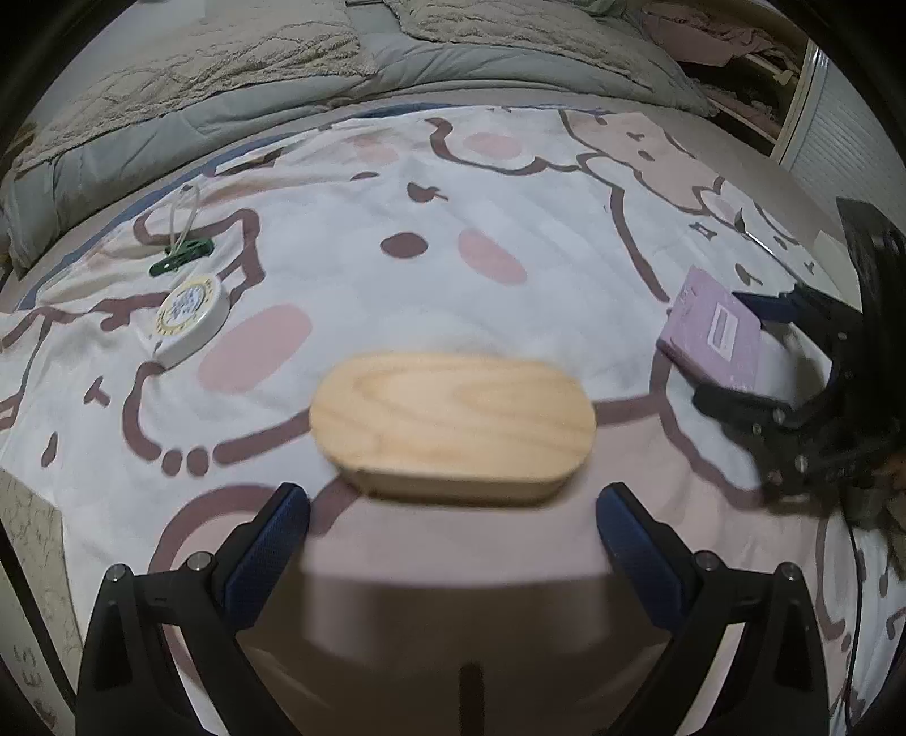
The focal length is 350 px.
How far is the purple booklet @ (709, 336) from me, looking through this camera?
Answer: Depth: 15.2 centimeters.
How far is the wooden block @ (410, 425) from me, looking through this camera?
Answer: Depth: 10.2 centimeters.
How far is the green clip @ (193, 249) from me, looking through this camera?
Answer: Depth: 17.3 centimeters.
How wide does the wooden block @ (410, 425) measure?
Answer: Something like 4.8 centimeters.
